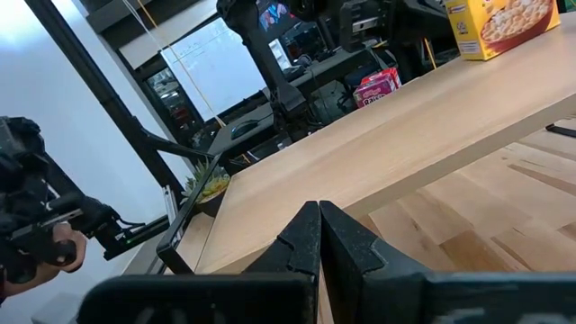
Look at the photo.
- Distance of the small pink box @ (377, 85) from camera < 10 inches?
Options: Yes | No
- No
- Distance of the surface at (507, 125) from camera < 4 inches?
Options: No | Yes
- No
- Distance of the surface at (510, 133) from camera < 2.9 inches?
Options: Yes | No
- No
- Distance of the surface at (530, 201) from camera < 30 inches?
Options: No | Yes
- Yes
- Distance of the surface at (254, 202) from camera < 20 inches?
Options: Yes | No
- Yes
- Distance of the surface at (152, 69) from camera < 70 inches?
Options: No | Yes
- No
